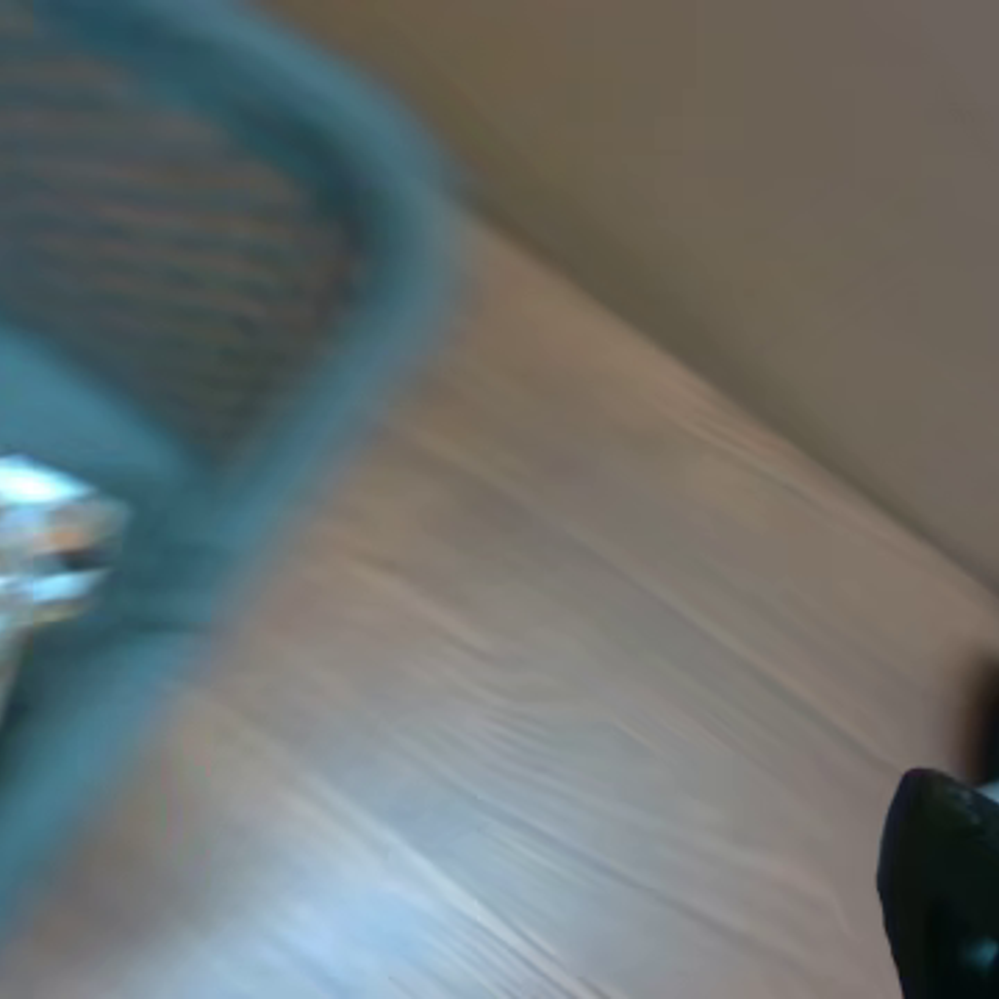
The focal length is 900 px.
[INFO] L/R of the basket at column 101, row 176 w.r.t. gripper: Left
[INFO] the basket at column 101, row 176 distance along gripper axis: 30.3 cm
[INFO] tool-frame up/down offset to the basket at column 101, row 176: Up: 3.2 cm
